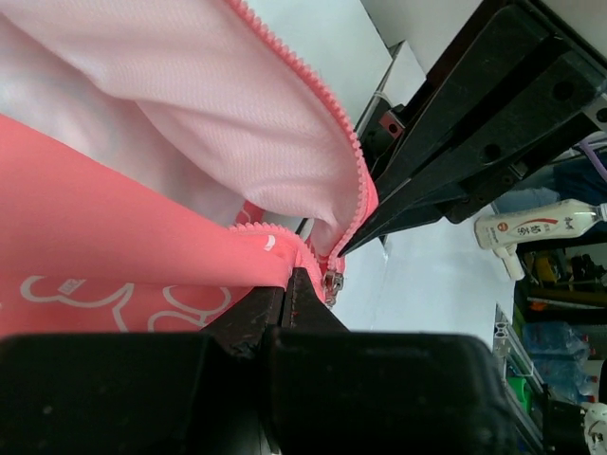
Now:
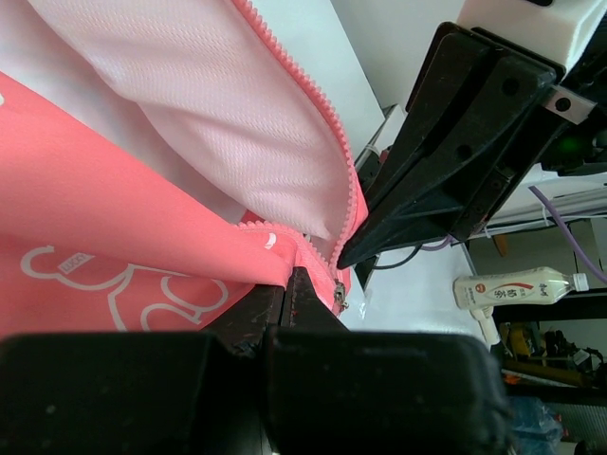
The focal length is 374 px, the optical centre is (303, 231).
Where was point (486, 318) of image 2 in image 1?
[509, 255]
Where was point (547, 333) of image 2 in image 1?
[574, 258]
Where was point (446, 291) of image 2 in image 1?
[467, 233]
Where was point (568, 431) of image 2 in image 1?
[595, 350]
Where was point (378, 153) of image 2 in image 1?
[389, 101]
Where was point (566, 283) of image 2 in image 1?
[593, 215]
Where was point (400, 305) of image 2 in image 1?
[422, 253]
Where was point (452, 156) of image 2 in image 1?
moved
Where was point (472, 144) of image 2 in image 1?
moved
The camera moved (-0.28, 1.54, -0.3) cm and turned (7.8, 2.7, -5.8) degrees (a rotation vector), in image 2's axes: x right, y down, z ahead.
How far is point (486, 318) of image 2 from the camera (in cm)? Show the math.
Match in image 1: (509, 255)
Lens distortion: small
Without the rotation = (509, 255) rotated by (-7.8, -2.7, 5.8) degrees = (485, 326)
Parallax in y = 326 - 318 = 8 px, too small to triangulate
Estimated depth ≈ 81.2 cm
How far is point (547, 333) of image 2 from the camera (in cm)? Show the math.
Match in image 1: (574, 258)
Lens distortion: small
Without the rotation = (574, 258) rotated by (-7.8, -2.7, 5.8) degrees = (547, 335)
Parallax in y = 335 - 333 = 2 px, too small to triangulate
Estimated depth ≈ 457.2 cm
